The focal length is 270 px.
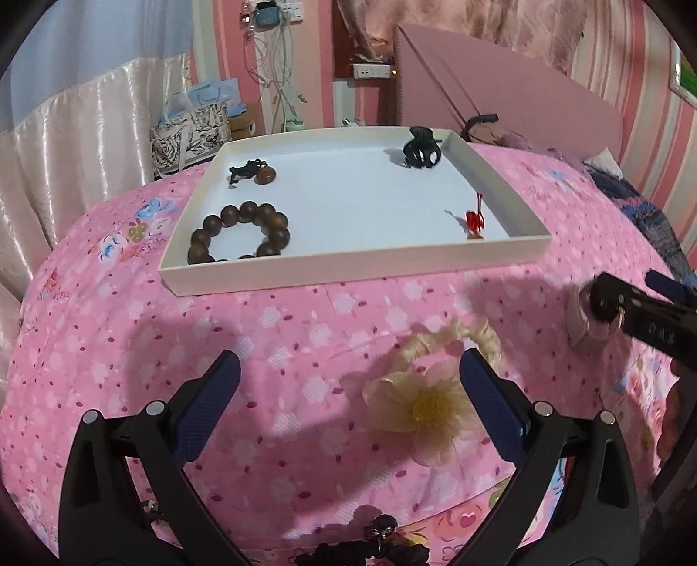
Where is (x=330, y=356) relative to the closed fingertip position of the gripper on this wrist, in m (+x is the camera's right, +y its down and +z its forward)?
(-0.011, 0.014, 0.033)

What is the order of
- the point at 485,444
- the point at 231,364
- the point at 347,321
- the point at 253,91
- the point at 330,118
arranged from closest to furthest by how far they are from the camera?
the point at 231,364 < the point at 485,444 < the point at 347,321 < the point at 253,91 < the point at 330,118

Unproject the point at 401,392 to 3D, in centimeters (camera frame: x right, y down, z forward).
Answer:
(2.7, 5.7, 12.3)

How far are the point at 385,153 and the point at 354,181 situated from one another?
0.09 meters

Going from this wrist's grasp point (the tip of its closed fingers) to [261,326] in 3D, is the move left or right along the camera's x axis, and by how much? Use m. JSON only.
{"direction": "left", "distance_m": 0.060}

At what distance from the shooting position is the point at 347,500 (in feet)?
0.35

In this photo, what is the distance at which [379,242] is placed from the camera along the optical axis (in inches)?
9.08

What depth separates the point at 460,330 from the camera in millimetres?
155

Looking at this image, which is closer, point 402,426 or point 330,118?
point 402,426

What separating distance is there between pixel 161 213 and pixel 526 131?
1.50 metres

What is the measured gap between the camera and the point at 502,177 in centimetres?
25.3

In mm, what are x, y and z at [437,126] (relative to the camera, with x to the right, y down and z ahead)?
(366, -625, 943)

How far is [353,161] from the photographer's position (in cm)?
32.7

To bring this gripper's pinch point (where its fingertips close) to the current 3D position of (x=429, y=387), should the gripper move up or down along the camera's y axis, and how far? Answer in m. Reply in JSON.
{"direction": "down", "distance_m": 0.020}

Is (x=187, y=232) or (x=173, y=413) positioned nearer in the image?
(x=173, y=413)

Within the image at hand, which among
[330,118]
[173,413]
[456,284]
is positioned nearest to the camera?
[173,413]

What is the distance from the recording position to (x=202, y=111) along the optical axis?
53.3 cm

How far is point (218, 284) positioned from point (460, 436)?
0.19 metres

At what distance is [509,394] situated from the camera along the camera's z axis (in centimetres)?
7.1

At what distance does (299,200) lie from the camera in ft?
0.89

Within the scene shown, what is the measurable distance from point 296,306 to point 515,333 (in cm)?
16.4

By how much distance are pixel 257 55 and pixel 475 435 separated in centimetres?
119.0

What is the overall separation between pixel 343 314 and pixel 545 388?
15.6 centimetres

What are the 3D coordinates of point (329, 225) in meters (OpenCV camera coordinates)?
(-0.018, -0.048, 0.244)

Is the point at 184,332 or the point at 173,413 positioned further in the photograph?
the point at 184,332

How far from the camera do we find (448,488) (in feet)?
0.34

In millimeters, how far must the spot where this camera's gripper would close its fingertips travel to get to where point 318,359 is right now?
40
